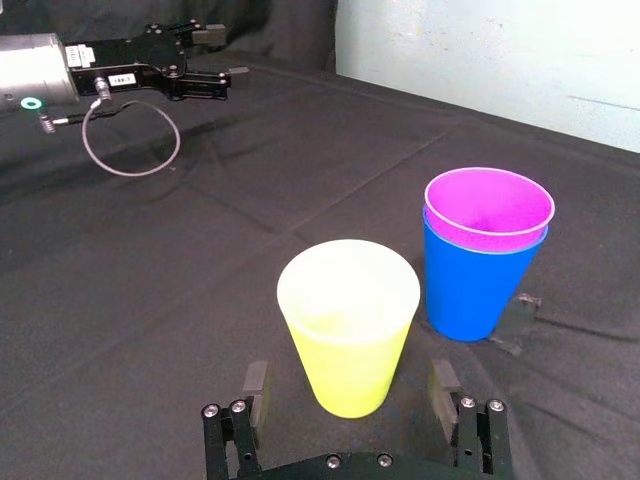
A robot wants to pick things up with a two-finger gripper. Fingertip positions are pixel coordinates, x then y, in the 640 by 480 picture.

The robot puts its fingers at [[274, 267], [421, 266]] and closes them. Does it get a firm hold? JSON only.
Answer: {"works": false, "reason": "slips"}

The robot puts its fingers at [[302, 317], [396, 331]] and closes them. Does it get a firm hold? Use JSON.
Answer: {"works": false, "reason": "too_narrow"}

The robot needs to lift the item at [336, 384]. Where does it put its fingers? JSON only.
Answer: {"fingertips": [[262, 325], [436, 323]]}

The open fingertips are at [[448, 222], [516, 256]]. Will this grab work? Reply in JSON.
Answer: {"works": false, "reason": "too_narrow"}

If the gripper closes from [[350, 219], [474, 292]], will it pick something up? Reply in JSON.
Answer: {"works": false, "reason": "slips"}

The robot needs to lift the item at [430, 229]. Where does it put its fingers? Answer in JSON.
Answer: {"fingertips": [[403, 225], [559, 259]]}

